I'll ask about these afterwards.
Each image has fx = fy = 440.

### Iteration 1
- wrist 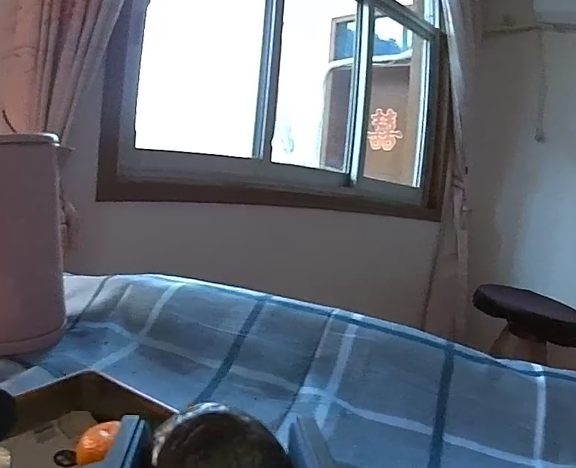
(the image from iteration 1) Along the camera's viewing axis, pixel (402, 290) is 2.3 m out.

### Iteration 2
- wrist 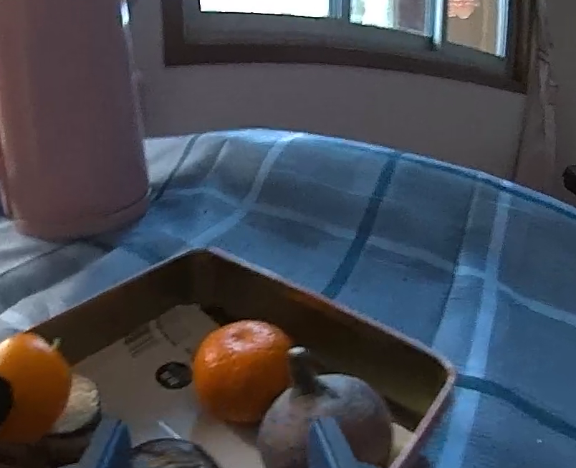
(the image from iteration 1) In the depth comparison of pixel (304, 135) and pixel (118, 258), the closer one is pixel (118, 258).
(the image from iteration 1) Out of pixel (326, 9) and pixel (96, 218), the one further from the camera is pixel (326, 9).
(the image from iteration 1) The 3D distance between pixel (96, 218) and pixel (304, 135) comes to 1.0 m.
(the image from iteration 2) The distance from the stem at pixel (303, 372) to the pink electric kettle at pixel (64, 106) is 0.3 m.
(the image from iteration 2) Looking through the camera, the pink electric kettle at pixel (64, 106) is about 0.3 m away.
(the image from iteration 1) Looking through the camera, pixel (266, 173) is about 1.6 m away.
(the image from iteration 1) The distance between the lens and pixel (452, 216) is 2.4 m.
